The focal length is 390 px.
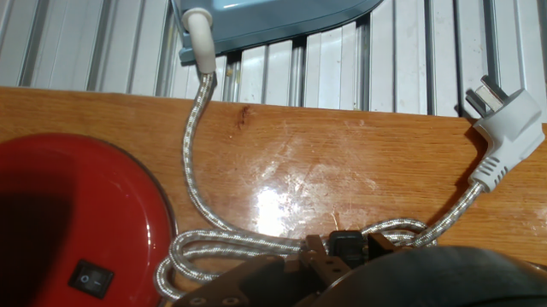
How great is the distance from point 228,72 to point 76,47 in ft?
0.346

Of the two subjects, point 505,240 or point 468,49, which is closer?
point 505,240

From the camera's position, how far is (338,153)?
0.836 ft

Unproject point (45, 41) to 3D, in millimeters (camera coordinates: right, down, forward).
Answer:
(-161, -78, 267)

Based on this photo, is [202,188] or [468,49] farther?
[468,49]

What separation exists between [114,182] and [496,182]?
0.221 metres

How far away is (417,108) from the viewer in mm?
268

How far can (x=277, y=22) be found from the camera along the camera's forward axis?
25.2 centimetres

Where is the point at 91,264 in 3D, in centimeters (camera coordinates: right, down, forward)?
(-10.0, 5.9, 20.7)

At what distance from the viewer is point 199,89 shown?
0.246 metres

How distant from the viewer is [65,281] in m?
0.204

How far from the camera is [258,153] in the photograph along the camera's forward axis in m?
0.252

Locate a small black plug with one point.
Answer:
[347, 244]

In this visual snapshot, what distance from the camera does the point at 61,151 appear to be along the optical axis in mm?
221

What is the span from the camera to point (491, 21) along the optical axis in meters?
0.287

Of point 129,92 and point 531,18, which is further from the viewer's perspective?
point 531,18

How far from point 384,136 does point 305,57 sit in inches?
3.09

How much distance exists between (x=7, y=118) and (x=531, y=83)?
357 millimetres
